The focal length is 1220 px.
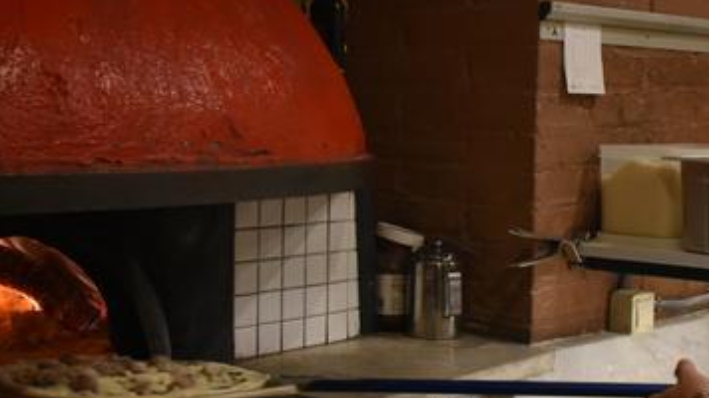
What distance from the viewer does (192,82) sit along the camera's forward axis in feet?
7.00

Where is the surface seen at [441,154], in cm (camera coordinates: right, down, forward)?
(22, -11, 312)

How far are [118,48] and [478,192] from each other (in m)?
1.23

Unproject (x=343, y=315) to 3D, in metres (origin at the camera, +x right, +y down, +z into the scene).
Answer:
(-0.02, 0.27, 2.88)

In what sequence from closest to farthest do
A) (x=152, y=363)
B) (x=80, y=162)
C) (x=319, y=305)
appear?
(x=80, y=162) → (x=152, y=363) → (x=319, y=305)

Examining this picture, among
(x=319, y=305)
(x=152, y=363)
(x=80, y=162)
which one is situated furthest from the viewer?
(x=319, y=305)

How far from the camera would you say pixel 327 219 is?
9.19 ft

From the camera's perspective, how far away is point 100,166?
78.0 inches

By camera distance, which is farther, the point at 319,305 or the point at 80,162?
the point at 319,305

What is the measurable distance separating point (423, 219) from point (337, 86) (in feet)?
2.39

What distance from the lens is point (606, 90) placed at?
304 centimetres

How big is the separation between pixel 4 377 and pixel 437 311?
1092 mm

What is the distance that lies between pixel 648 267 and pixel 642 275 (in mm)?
312

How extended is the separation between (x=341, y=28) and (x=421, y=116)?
2.26 ft

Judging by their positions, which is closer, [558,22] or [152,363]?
[152,363]

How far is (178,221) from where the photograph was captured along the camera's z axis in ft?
7.99

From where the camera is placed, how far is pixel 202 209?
8.06 feet

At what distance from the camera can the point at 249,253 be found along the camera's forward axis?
8.60ft

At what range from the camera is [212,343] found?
254 centimetres

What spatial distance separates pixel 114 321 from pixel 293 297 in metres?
0.44

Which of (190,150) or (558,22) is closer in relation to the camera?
(190,150)

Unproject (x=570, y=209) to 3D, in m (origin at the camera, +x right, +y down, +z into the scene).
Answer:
(0.54, 0.03, 2.99)

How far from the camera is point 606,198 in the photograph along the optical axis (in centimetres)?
299
